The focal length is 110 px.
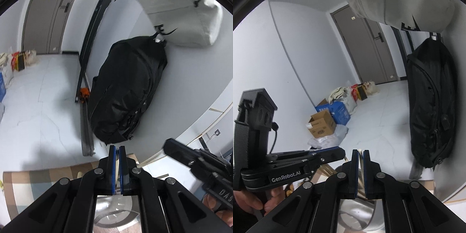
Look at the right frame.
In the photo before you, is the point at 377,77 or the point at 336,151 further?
the point at 377,77

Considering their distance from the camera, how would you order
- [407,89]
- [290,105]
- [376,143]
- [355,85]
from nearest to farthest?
[376,143] < [290,105] < [407,89] < [355,85]

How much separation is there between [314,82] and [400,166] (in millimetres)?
1419

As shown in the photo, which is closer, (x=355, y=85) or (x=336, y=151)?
(x=336, y=151)

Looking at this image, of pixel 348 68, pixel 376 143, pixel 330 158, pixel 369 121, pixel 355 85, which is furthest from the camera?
pixel 348 68

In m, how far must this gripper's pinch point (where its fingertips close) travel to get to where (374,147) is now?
0.892

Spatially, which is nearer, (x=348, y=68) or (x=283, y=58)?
(x=283, y=58)

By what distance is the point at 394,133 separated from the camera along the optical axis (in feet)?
3.243

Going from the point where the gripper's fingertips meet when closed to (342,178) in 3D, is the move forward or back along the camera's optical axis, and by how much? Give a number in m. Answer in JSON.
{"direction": "back", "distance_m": 0.053}

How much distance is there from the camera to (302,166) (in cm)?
10.3

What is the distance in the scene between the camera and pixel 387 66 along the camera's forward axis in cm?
202.4

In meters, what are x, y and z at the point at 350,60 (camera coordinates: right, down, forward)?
(0.005, -1.232, 2.225)

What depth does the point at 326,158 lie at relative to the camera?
145 mm

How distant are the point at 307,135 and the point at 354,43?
6.612 feet

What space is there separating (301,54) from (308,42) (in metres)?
0.290

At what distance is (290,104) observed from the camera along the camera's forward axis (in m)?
1.095

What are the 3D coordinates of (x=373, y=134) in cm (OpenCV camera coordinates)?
(24.7, 18.4, 111.2)

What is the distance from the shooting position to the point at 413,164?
2.106 feet

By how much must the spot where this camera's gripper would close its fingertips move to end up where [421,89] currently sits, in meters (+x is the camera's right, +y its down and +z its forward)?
(0.147, -0.111, 0.080)

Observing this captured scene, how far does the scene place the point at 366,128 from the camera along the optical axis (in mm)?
1240

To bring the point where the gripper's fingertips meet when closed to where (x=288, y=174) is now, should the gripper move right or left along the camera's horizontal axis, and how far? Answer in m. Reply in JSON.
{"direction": "left", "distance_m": 0.076}

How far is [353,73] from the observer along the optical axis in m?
2.391

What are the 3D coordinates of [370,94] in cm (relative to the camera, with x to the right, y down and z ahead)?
(38.0, -40.2, 195.7)

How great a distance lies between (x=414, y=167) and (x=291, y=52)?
1760mm

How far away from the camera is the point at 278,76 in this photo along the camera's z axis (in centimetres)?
97.5

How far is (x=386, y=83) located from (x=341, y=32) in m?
1.527

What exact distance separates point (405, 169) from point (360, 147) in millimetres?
483
